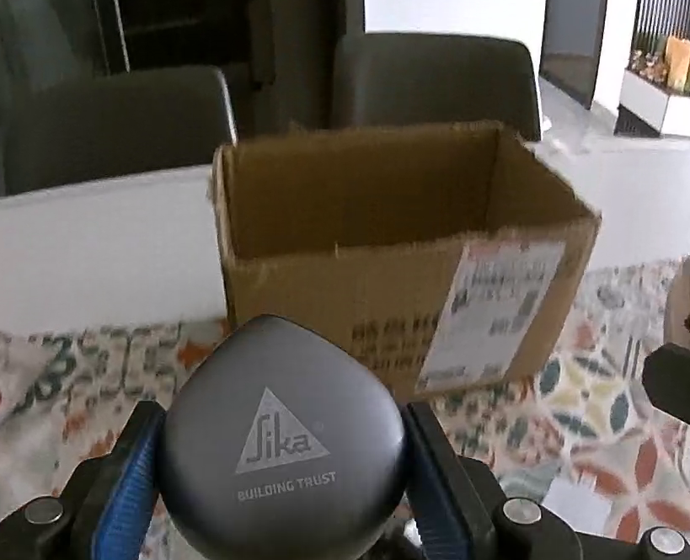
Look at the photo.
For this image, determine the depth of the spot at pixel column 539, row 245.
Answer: ~29.1 centimetres
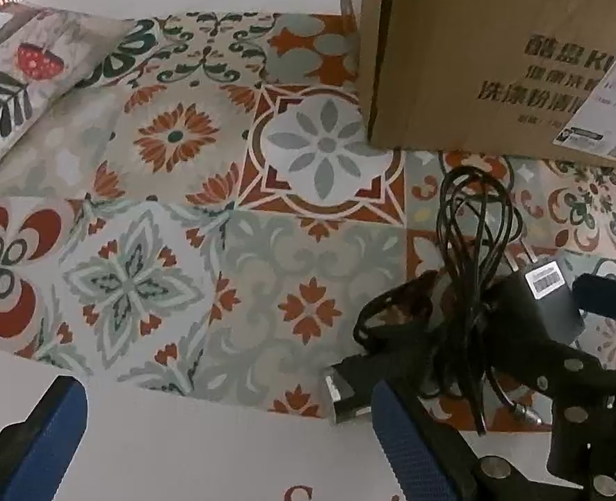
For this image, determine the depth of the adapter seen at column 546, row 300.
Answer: ~16.6 centimetres
